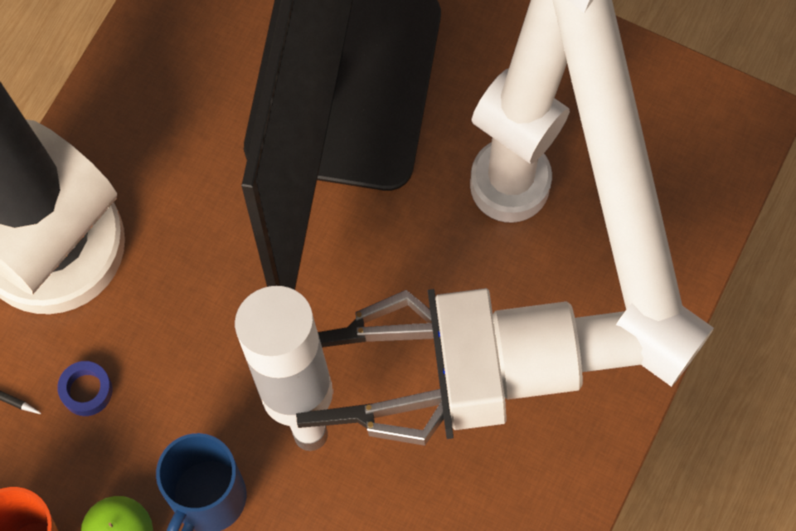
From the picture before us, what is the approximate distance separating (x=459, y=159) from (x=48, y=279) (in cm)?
41.6

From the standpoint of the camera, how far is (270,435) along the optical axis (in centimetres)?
161.9

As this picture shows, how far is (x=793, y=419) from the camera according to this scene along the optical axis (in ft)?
7.927

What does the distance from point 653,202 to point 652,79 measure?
385 mm

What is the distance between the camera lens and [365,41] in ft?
5.701

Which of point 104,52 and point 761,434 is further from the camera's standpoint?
point 761,434

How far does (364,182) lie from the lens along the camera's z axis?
5.542ft

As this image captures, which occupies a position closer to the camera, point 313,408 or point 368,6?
point 313,408

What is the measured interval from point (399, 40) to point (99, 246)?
367 mm

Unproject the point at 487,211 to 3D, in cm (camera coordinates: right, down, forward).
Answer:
(8.7, -5.3, 167.3)

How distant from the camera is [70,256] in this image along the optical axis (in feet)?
5.333

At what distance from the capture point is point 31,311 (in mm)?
1651

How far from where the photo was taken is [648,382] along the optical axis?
163.3 centimetres

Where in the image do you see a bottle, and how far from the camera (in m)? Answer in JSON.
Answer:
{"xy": [285, 358], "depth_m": 1.318}

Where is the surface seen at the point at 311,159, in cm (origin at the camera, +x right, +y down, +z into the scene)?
(-7.7, -9.4, 152.9)

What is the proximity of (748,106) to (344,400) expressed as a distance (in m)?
0.501

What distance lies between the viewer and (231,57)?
5.721 ft

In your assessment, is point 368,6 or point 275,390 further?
point 368,6
